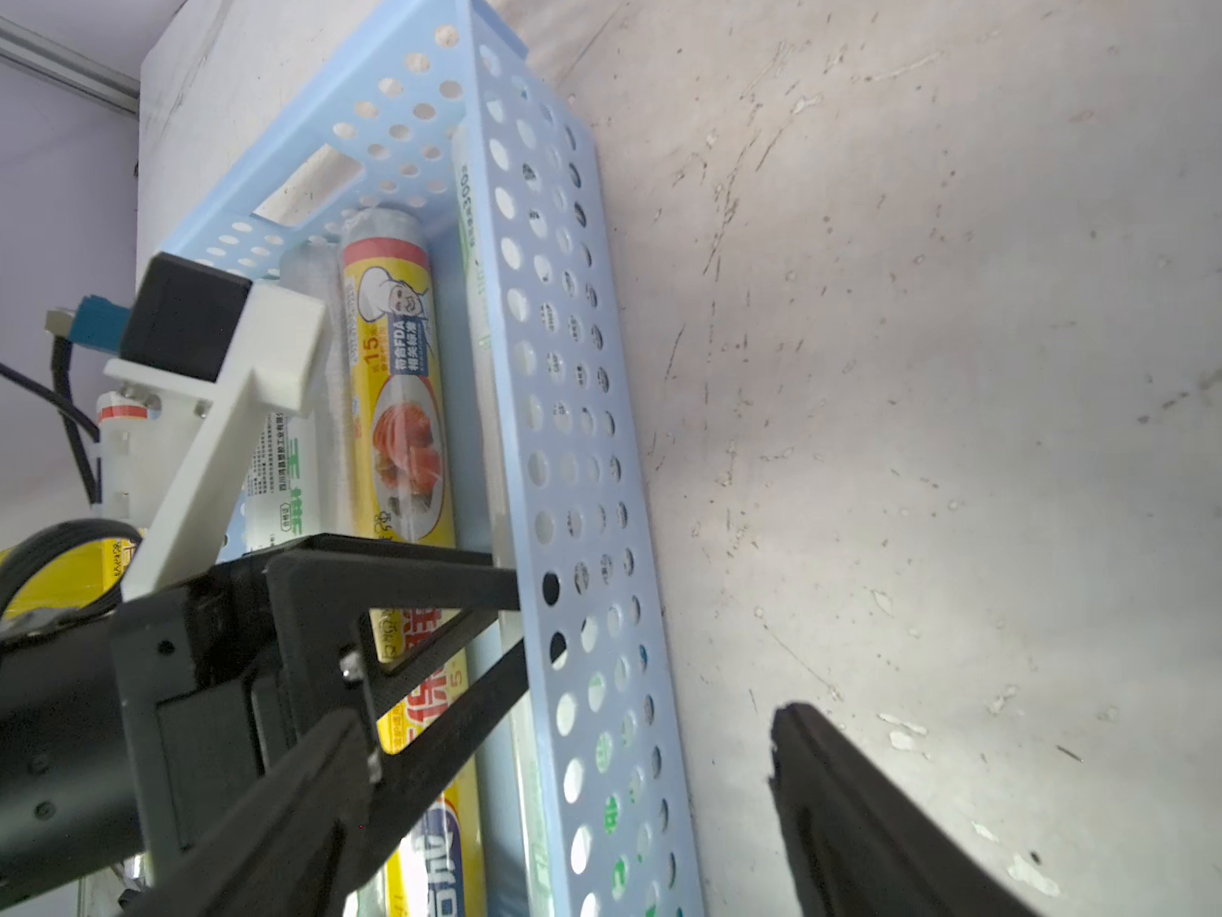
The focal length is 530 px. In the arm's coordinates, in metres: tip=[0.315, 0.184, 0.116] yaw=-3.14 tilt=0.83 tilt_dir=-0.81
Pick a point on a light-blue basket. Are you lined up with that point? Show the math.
Light-blue basket: at (429, 72)
Where the gripper would land if it went straight down: (751, 626)
Error right in the image ≈ -0.086 m
Error up in the image ≈ 0.179 m
Image right, in the arm's axes = (cos(yaw), sin(yaw)) = (cos(-3.14), sin(-3.14)) = (-1.000, -0.002)
Image up, in the arm's axes = (-sin(yaw), cos(yaw)) = (0.002, -1.000)
Move = error right · image right + error up · image up = -0.086 · (-1.000, -0.002) + 0.179 · (0.002, -1.000) = (0.086, -0.179) m
New position = tip + move = (0.315, 0.184) + (0.086, -0.179) = (0.401, 0.005) m
Length of the move = √(0.086² + (-0.179)²) = 0.199 m
Lined up (within 0.02 m)? 0.199 ≥ 0.02, so no
